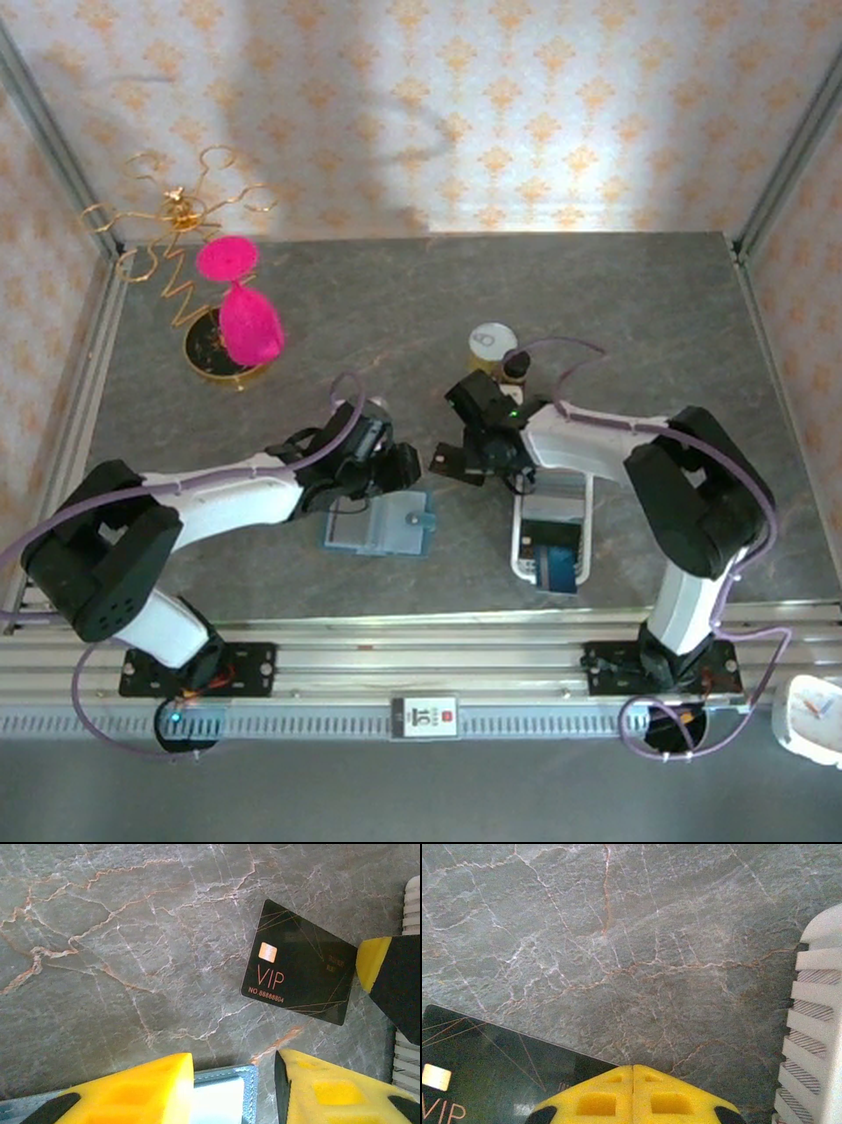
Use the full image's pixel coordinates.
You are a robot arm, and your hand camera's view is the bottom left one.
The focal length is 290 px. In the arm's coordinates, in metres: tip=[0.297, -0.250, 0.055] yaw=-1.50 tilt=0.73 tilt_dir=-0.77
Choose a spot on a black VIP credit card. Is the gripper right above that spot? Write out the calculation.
Black VIP credit card: at (301, 963)
Going straight down, the gripper lands at: (180, 1037)
Offset right in the image ~ 0.075 m
Offset up in the image ~ 0.033 m
Image right, in the arm's axes = (cos(yaw), sin(yaw)) = (cos(-1.50), sin(-1.50)) = (0.071, -0.997)
Image up, in the arm's axes = (-sin(yaw), cos(yaw)) = (0.997, 0.071)
Move = offset right * image right + offset up * image up = 0.075 * (0.071, -0.997) + 0.033 * (0.997, 0.071) = (0.038, -0.072) m
Target = tip + move = (0.297, -0.250) + (0.038, -0.072) = (0.335, -0.322) m
Distance to move = sqrt(0.038**2 + (-0.072)**2) = 0.081 m
Lined up (within 0.02 m)? 0.081 >= 0.02, so no
